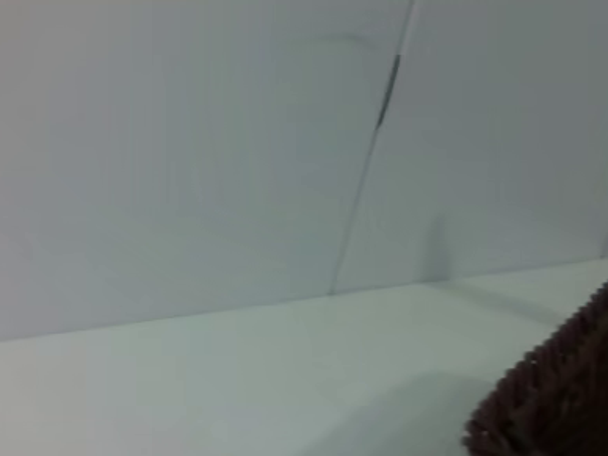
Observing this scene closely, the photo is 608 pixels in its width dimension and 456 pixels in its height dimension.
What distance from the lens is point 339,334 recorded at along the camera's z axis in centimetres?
59.5

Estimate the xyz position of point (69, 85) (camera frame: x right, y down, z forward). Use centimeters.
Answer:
(-10.8, -6.6, 44.4)

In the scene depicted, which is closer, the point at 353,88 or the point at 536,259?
the point at 353,88

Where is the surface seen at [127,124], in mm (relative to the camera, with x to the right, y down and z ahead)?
(-87, -51, 475)

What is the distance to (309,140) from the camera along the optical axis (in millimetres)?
573

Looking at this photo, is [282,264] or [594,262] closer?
[282,264]

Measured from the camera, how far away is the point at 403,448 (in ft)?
1.57

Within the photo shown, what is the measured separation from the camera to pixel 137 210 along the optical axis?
500 millimetres

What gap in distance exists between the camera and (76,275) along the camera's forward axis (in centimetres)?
48.9

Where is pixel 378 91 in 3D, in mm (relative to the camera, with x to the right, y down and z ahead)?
(46, -84, 601)

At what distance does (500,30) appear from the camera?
66.5cm

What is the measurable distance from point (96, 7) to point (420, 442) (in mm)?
266

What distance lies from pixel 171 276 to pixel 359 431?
0.458 feet

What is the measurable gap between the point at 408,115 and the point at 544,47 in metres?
0.15

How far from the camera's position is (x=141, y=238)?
511mm

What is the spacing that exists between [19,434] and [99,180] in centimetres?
13.5

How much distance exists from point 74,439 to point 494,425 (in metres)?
0.20

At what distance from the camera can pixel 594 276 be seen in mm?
873

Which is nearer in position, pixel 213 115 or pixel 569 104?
pixel 213 115

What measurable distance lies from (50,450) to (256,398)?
121 millimetres

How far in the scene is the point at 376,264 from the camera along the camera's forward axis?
2.210 feet
